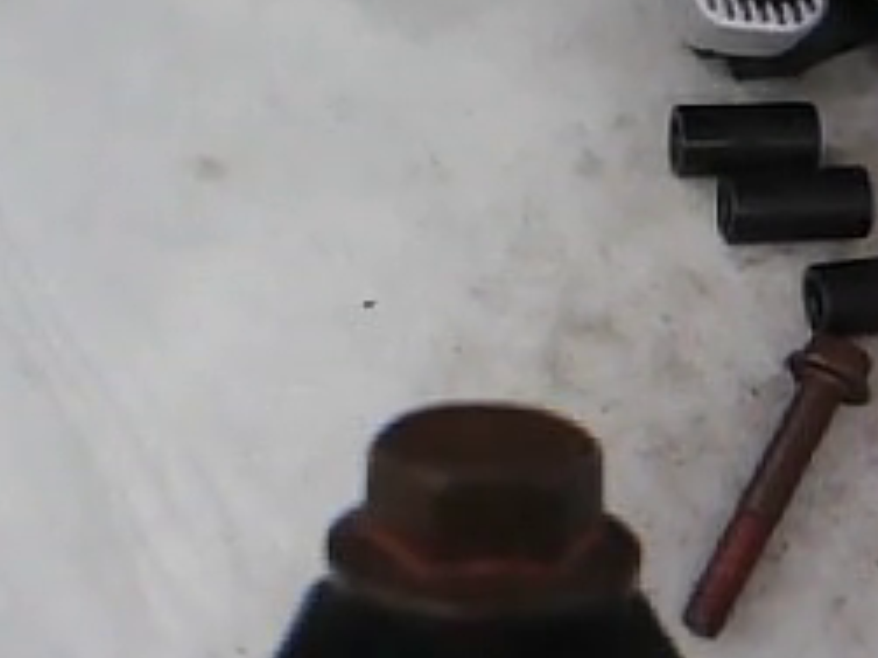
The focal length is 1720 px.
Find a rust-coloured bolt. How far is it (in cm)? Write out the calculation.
Pixel: (834, 369)
Edge pixels: (686, 606), (850, 345)
Size in pixels = √((850 - 686)² + (606 - 345)²) = 308 px
Real size ≈ 6.9 cm
Depth = focal length × real size / size in pixels = 1720 × 6.9 / 308 = 38.5 cm
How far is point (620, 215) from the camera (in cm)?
41.9
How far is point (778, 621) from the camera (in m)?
0.380
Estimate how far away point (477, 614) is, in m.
0.098
